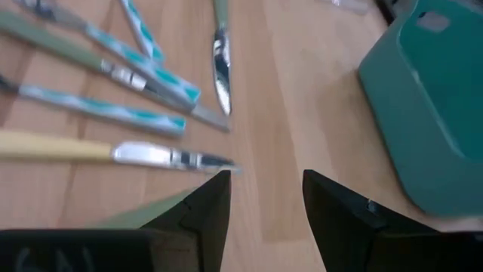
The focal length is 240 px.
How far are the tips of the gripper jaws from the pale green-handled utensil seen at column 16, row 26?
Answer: ~0.229 m
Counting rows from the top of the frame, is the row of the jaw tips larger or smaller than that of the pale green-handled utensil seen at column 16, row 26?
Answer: larger
